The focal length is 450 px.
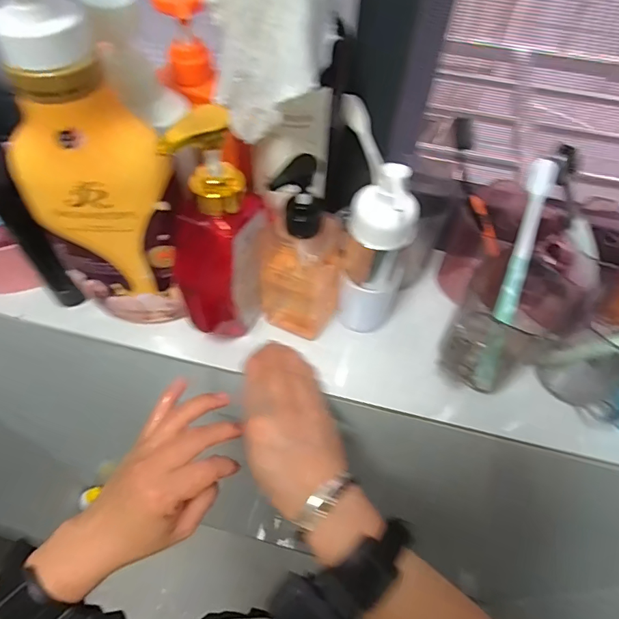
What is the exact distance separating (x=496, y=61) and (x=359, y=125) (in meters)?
0.58

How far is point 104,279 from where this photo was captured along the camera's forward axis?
1.203 feet

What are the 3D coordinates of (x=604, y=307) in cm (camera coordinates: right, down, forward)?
(26.2, -0.2, 40.0)

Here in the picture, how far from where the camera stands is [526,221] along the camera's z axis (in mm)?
346

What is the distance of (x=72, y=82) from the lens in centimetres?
25.1

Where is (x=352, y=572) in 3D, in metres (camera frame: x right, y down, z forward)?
(0.029, 0.177, 0.303)

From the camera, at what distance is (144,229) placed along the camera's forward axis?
0.33 m

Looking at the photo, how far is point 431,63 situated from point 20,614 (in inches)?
20.29

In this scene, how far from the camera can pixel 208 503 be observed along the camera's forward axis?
1.097ft

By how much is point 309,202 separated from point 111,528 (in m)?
0.26

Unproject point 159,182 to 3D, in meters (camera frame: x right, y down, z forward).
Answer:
(-0.102, -0.087, 0.307)

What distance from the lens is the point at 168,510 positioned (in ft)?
1.00

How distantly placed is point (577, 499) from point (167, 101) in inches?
33.58

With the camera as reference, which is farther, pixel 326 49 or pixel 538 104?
pixel 538 104

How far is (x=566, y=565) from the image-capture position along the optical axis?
760 mm

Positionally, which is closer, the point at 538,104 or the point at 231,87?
the point at 231,87

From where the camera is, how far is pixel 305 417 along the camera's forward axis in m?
0.34

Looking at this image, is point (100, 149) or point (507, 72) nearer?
point (100, 149)

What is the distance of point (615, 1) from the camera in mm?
721

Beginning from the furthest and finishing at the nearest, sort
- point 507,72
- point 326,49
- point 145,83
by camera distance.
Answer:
point 507,72 > point 145,83 > point 326,49

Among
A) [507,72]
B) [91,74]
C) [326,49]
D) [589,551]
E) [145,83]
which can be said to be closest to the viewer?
[91,74]

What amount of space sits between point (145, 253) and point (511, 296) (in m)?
0.29

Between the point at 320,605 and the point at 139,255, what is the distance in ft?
0.92
